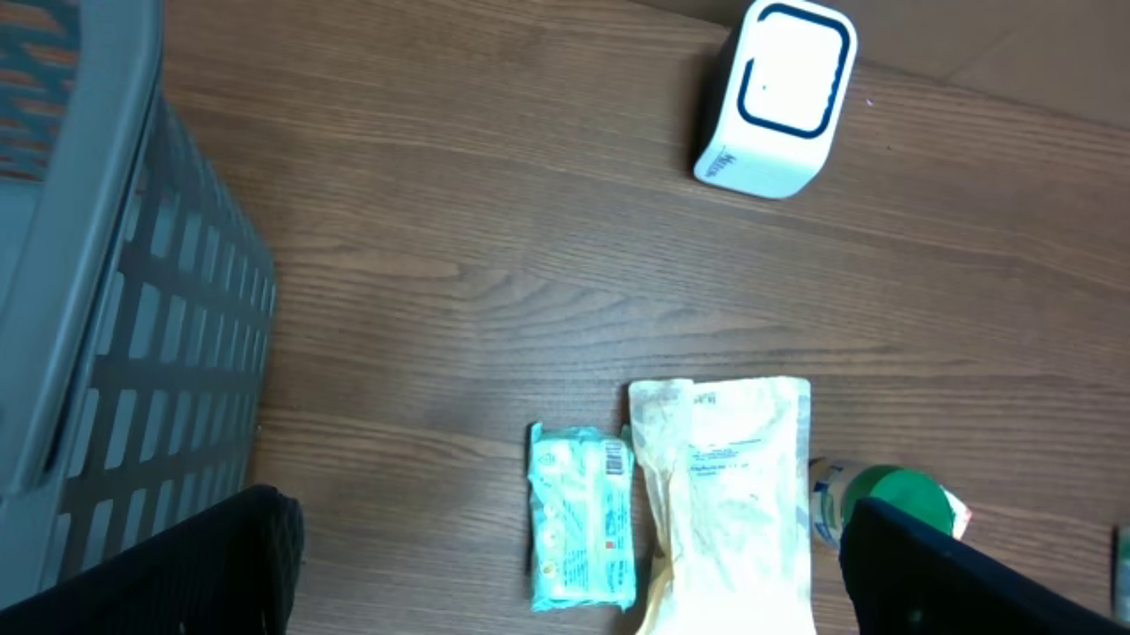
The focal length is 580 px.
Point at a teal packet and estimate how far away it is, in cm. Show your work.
Location: (583, 459)
Edges: (532, 517), (630, 516)
Size in pixels = sqrt((630 - 532)**2 + (517 - 516)**2) = 98 px
Physical size ~ 6.7 cm
Depth = focal length * physical size / size in pixels = 580 * 6.7 / 98 = 39.7 cm
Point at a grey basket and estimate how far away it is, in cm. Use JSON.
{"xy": [138, 267], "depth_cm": 18.3}
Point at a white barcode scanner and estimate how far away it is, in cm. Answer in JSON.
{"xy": [786, 59], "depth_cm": 41.4}
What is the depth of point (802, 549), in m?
0.41
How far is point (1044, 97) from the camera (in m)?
0.53
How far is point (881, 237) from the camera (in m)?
0.50
